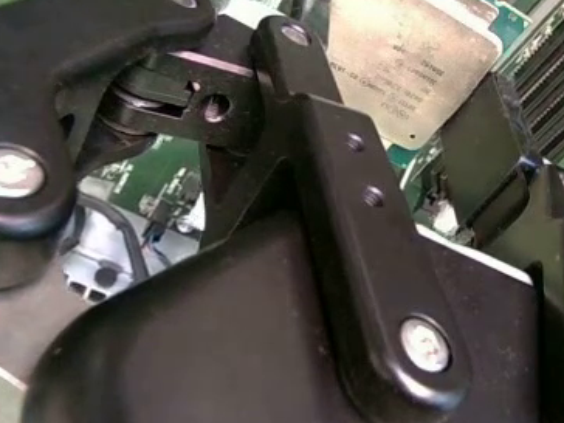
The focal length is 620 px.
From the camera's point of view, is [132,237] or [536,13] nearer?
[536,13]

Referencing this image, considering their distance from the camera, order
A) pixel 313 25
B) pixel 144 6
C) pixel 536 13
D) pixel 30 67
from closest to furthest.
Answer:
1. pixel 30 67
2. pixel 144 6
3. pixel 313 25
4. pixel 536 13

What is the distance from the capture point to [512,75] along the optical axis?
200mm

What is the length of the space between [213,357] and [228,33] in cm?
7.2

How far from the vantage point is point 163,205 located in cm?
26.2

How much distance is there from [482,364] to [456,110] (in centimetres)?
9.1

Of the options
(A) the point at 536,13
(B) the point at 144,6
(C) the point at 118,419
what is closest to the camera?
(C) the point at 118,419

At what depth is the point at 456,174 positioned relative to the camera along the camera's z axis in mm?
147

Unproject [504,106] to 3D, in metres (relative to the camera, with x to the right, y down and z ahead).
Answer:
(0.052, -0.025, 0.138)

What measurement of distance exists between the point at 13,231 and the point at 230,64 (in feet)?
0.184

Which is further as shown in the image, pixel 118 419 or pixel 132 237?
pixel 132 237

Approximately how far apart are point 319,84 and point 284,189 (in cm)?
2.1

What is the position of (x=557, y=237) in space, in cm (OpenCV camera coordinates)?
(4.7, 0.5, 10.1)

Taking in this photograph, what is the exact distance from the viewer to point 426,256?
7.8cm

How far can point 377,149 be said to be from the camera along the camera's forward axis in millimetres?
91

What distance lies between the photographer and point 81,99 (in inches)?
3.50

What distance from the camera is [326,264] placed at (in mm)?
76

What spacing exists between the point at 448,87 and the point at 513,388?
0.299 ft

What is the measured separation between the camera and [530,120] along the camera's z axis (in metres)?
0.210

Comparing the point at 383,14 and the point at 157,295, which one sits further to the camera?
the point at 383,14

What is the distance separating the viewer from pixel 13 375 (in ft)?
0.211

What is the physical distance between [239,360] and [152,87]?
5.8cm

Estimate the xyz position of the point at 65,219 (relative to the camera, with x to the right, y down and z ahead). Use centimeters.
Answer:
(-2.3, 0.1, 6.9)
